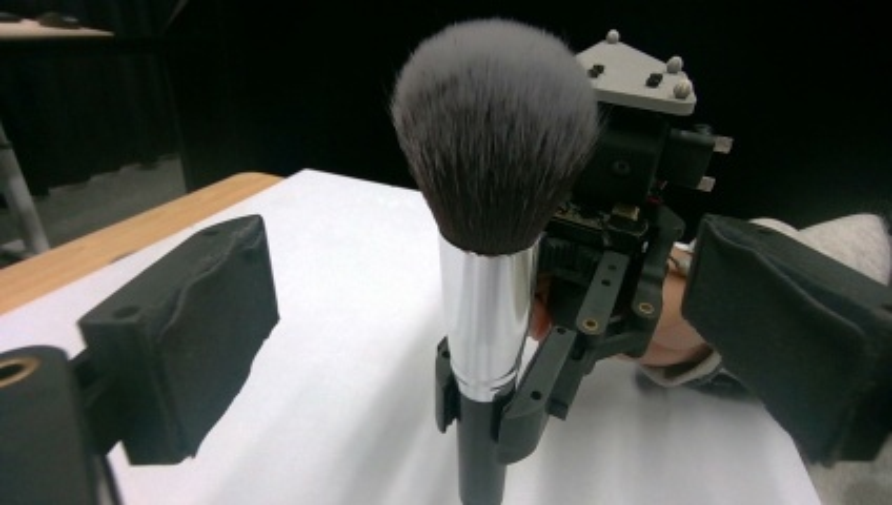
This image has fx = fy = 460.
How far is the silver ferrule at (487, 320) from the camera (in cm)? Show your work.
True size ≈ 1.8 cm
Edge pixels: (444, 317), (526, 324)
Size in the image = √((526 − 444)² + (324 − 317)²) = 82 px
Distance = focal length × true size / size in the image = 460 × 1.8 / 82 = 10.1 cm
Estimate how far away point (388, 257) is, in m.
0.427
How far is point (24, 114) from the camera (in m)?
1.782
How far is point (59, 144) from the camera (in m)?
1.929
